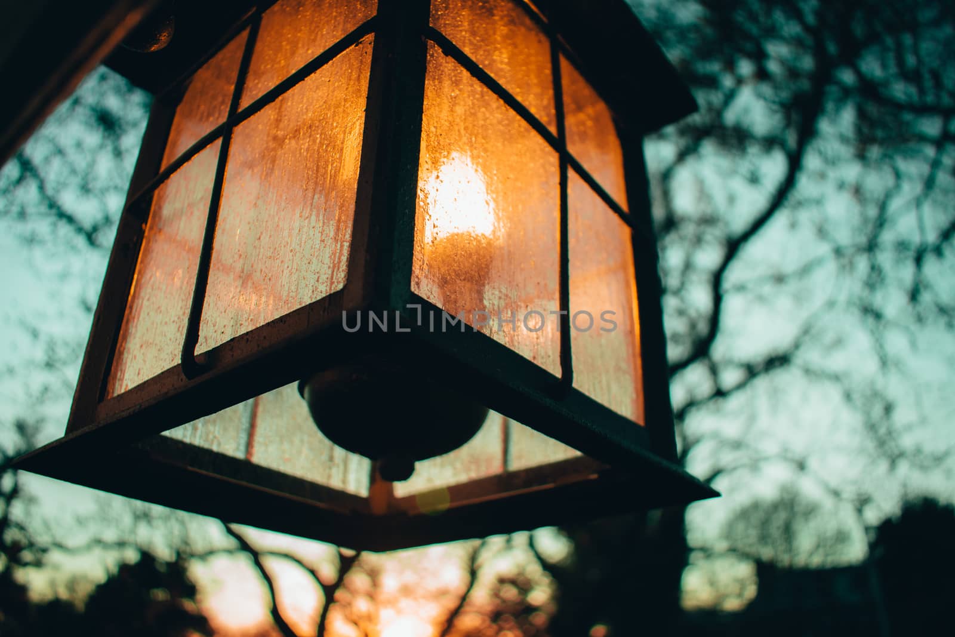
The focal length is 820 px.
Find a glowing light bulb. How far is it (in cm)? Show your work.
Location: (458, 202)
Opposite edges: (456, 152), (459, 233)
Span in the image = √((459 − 456)² + (233 − 152)²) = 81 px
True span ≈ 4.3 cm
Depth = focal length × true span ÷ span in the image = 820 × 4.3 ÷ 81 = 43.5 cm
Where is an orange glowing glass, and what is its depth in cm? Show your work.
Location: (486, 216)
Opposite edges: (432, 44), (520, 353)
Span in the image = √((520 − 432)² + (353 − 44)²) = 321 px
True span ≈ 17.5 cm
Depth = focal length × true span ÷ span in the image = 820 × 17.5 ÷ 321 = 44.7 cm
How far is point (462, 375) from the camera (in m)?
0.375
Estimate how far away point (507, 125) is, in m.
0.484
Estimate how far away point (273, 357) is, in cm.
36.1
